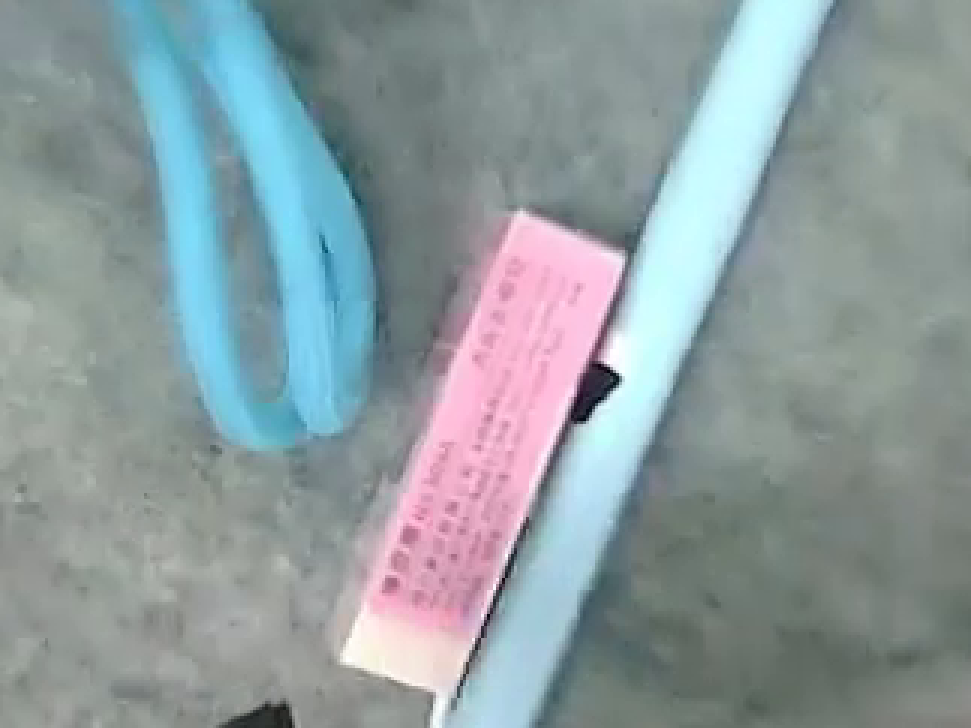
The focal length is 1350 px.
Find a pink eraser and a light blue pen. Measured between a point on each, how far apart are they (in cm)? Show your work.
Pink eraser: pixel (527, 329), depth ~ 16.4 cm
Light blue pen: pixel (482, 723), depth ~ 17.6 cm
Gap across the image ~ 5.0 cm
Depth gap = 17.6 - 16.4 = 1.2 cm
Straight-line distance = sqrt(gap across the image**2 + depth gap**2) = sqrt(5.0**2 + 1.2**2) = 5.1 cm
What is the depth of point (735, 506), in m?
0.18
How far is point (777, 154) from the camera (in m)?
0.18
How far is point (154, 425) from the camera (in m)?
0.17
